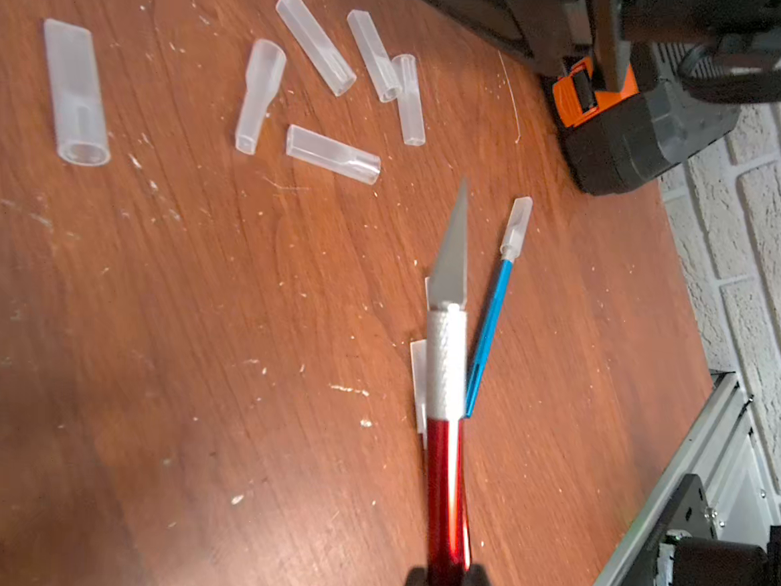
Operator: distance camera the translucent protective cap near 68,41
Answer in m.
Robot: 0.142 m
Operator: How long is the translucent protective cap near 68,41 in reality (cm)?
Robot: 4.4 cm
